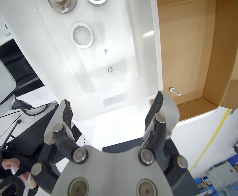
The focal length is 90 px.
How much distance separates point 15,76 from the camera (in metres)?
0.535

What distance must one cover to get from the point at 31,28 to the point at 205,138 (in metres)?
3.137

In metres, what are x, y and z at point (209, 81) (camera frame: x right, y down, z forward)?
(0.322, -0.041, 0.270)

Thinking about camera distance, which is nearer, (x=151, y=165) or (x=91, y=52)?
(x=151, y=165)

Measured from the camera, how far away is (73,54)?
0.216 metres

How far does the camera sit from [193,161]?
2.562 m

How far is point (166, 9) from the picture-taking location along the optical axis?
0.181 metres

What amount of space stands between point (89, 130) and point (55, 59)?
277mm

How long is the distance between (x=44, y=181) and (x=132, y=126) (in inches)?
13.46

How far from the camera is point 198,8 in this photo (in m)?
0.180

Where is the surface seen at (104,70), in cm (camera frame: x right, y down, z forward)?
(-2.5, -6.3, 24.2)

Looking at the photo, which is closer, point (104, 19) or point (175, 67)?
point (104, 19)

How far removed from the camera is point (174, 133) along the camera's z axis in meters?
1.689

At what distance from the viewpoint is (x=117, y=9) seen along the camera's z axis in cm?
17.7

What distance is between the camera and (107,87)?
0.879 feet

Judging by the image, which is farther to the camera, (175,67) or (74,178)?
(175,67)

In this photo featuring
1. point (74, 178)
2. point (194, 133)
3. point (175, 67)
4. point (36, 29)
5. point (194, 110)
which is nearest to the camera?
point (74, 178)

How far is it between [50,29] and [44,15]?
2.7 centimetres

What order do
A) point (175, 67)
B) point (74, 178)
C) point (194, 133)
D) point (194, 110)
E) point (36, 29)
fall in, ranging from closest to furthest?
point (74, 178) → point (36, 29) → point (175, 67) → point (194, 110) → point (194, 133)

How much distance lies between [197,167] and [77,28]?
16.791ft

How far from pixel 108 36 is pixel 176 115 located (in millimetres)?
207

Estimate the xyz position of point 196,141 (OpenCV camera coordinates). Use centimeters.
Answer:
(198.7, 113.3, 191.9)

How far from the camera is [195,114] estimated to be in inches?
10.63
